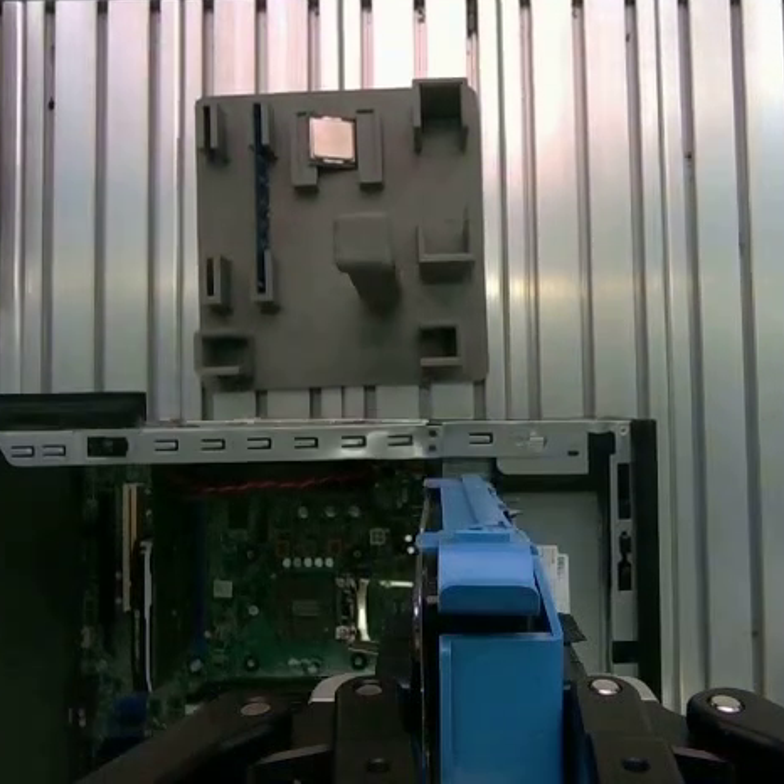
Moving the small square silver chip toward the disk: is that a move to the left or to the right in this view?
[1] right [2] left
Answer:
[1] right
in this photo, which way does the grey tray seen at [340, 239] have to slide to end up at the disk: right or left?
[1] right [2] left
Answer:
[1] right
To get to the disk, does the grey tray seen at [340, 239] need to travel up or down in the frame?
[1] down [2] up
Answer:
[1] down
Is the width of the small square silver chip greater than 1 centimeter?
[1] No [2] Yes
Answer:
[2] Yes
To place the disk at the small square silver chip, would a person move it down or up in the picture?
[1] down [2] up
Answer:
[2] up
